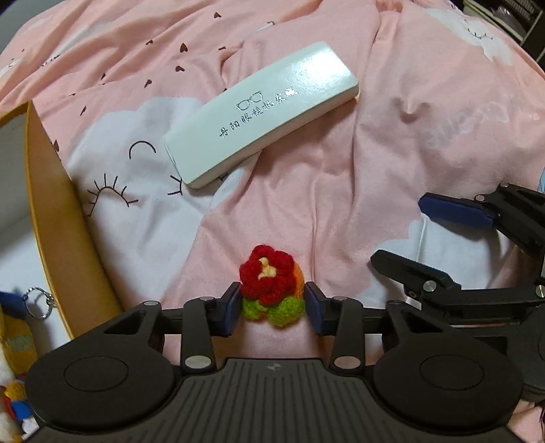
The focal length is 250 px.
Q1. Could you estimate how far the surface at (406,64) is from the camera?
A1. 16.2 centimeters or so.

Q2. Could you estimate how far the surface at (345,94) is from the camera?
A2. 17.2 centimeters or so.

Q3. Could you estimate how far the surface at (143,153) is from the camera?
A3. 18.8 centimeters or so.

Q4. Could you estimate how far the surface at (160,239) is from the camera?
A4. 18.7 centimeters or so.

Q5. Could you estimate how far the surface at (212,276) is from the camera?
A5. 17.7 centimeters or so.

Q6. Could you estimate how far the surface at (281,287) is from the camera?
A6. 13.5 centimeters or so.

